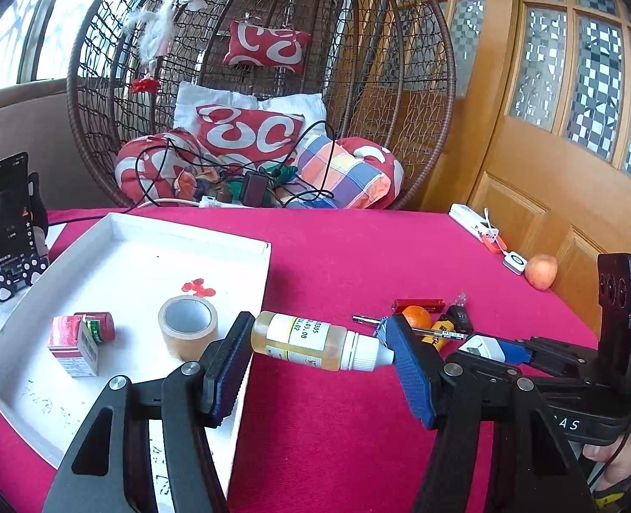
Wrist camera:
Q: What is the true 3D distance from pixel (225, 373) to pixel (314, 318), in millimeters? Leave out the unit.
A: 220
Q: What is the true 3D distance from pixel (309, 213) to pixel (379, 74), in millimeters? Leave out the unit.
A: 709
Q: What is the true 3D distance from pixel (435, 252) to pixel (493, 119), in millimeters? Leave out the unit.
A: 489
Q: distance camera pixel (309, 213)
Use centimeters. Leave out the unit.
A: 50.8
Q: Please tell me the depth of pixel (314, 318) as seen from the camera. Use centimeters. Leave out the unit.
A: 29.0
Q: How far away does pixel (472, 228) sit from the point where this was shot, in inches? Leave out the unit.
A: 24.0
